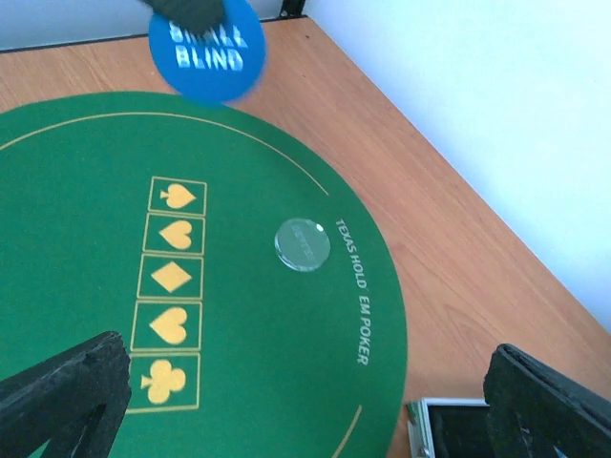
[INFO] deeper object, point column 175, row 83 vs point column 410, row 255: Point column 410, row 255.
[INFO] distance camera to point column 387, row 91: 62.7 cm.
[INFO] point column 600, row 354 range from camera: 47.6 cm.
[INFO] viewer distance to point column 42, row 16: 45.9 cm.
[INFO] distance camera to point column 272, row 159: 45.8 cm.
[INFO] point column 542, row 106 depth value: 46.4 cm.
